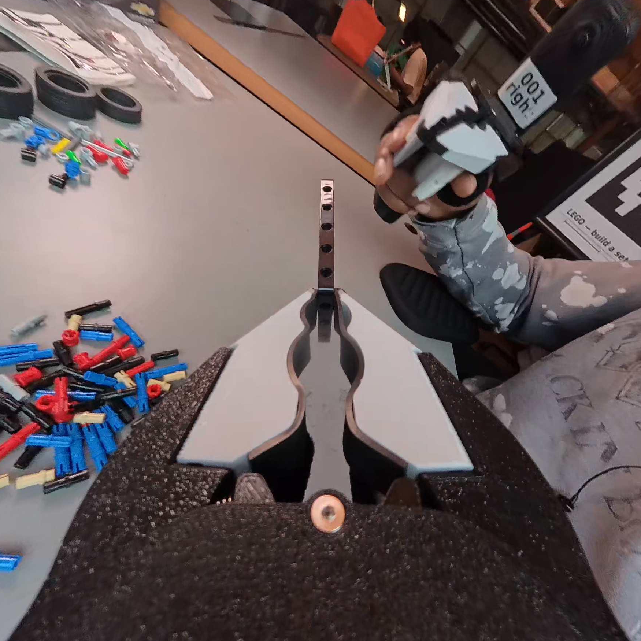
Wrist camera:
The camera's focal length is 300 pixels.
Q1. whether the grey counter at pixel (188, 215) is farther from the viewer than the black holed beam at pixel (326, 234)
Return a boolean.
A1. True

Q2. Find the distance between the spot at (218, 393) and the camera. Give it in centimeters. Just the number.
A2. 8.1

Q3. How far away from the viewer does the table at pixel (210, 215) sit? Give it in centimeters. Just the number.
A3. 30.5

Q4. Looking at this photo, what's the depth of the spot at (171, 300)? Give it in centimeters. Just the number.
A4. 22.5

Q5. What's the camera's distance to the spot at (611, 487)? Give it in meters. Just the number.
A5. 0.220

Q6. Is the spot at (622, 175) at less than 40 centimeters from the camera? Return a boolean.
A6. False

